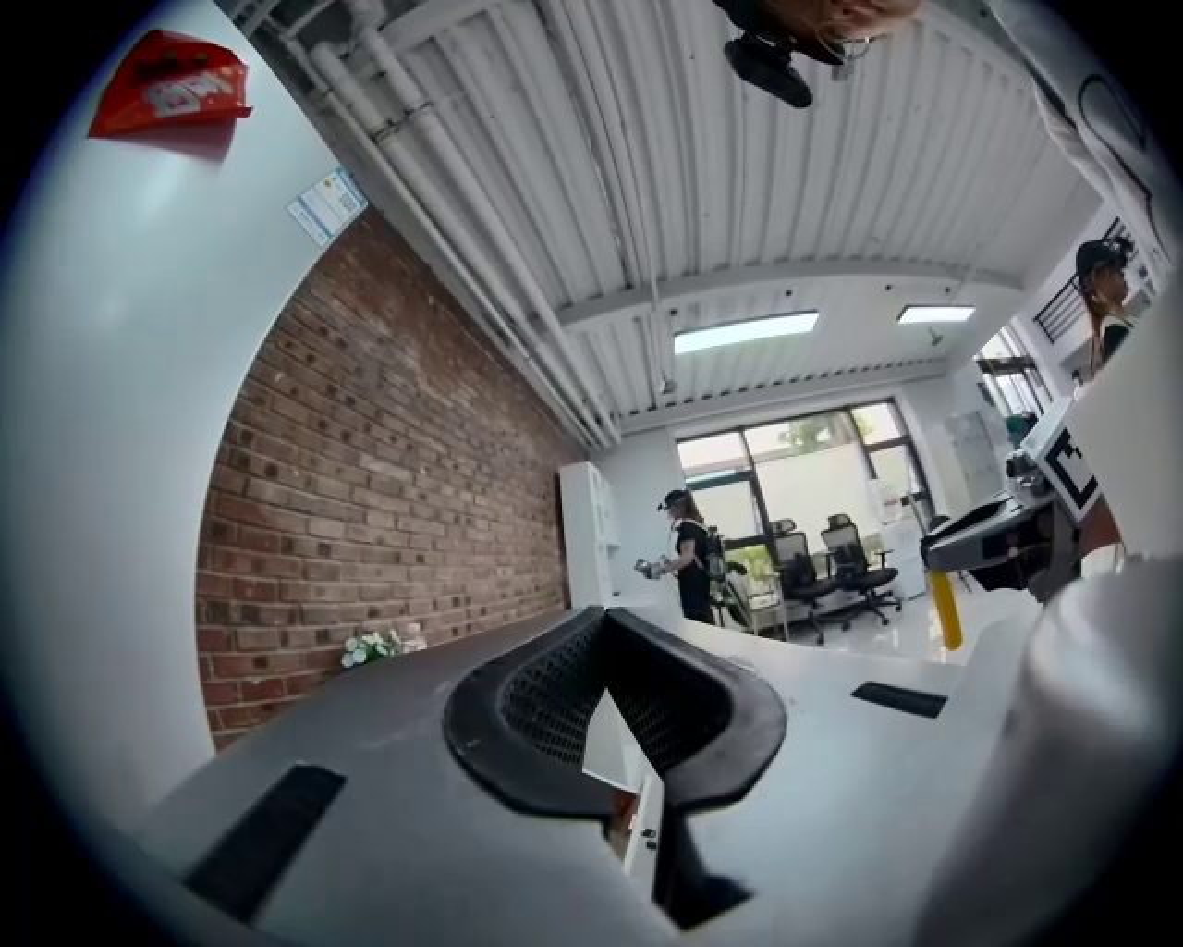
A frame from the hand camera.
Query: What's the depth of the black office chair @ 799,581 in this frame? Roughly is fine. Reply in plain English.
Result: The estimated depth of the black office chair @ 799,581 from the camera is 97 in.
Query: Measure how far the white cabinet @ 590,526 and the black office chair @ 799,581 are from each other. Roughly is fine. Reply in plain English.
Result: The straight-line distance between the white cabinet @ 590,526 and the black office chair @ 799,581 is 91 in.
